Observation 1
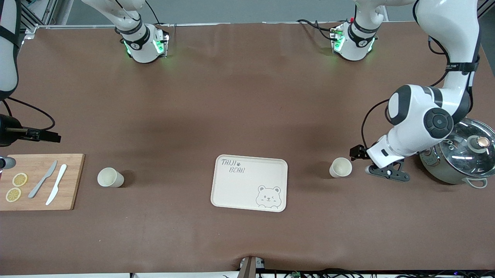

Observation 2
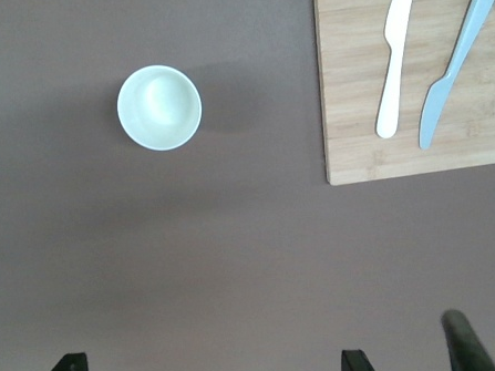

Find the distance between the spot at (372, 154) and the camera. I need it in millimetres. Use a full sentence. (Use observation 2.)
The distance from the camera to the spot at (372, 154) comes out to 484 mm.
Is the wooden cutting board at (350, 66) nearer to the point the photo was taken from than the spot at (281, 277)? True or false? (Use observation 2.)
True
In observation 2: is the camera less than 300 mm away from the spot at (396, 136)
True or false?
False
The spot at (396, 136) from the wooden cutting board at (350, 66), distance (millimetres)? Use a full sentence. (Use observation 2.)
The wooden cutting board at (350, 66) lies at a distance from the spot at (396, 136) of about 95 mm.
